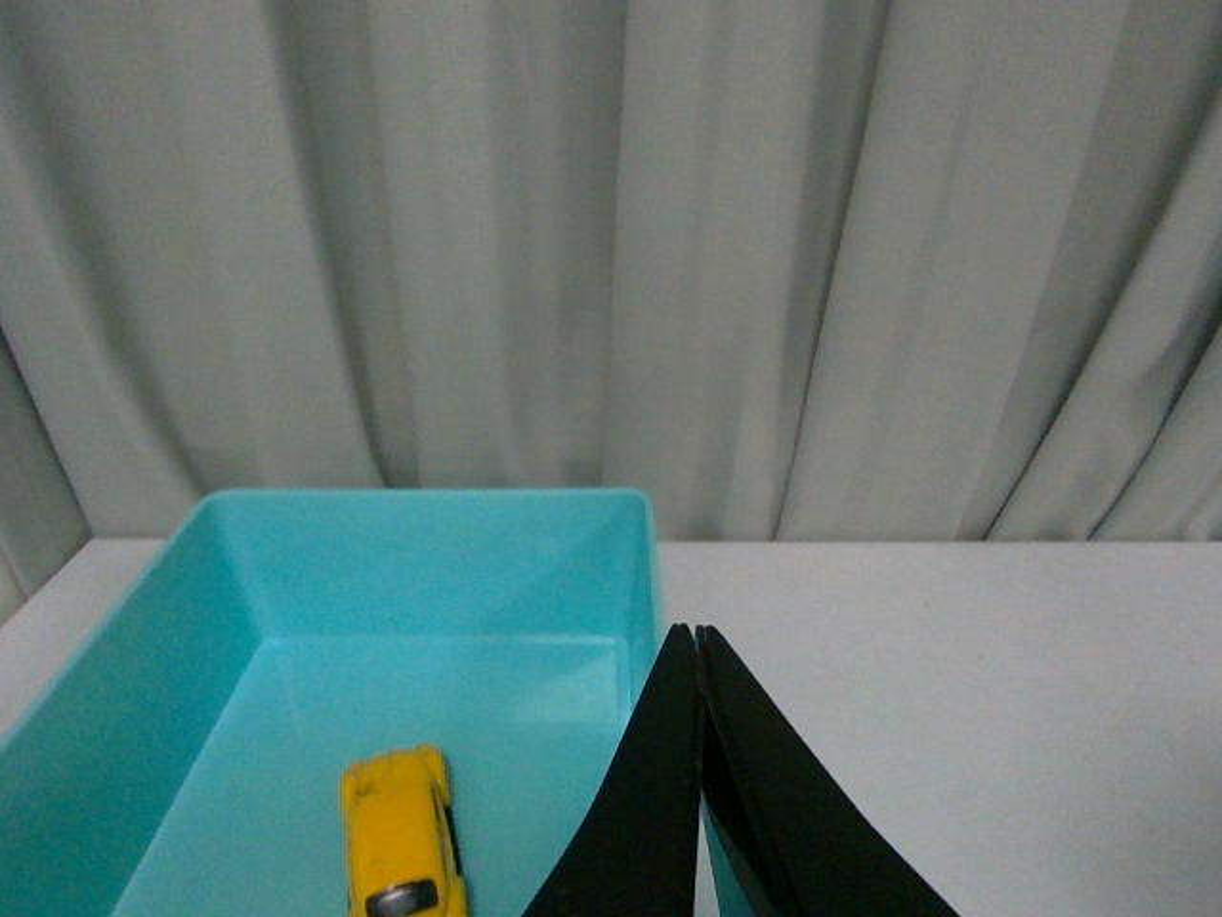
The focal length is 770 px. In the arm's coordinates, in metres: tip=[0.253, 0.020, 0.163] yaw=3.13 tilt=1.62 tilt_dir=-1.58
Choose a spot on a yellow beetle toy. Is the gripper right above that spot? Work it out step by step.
Yellow beetle toy: pixel (403, 860)
Spot straight below the gripper: below the picture
Gap right in the picture ~ -0.086 m
Gap up in the picture ~ 0.113 m
Picture right, in the arm's axes = (cos(yaw), sin(yaw)) = (cos(3.13), sin(3.13)) = (-1.000, 0.012)
Picture up, in the arm's axes = (-sin(yaw), cos(yaw)) = (-0.012, -1.000)
Move = gap right * picture right + gap up * picture up = -0.086 * (-1.000, 0.012) + 0.113 * (-0.012, -1.000) = (0.085, -0.114) m
New position = tip + move = (0.253, 0.020) + (0.085, -0.114) = (0.338, -0.094) m
Distance to move = sqrt(0.085**2 + (-0.114)**2) = 0.142 m
Lined up (within 0.02 m)? 0.142 >= 0.02, so no
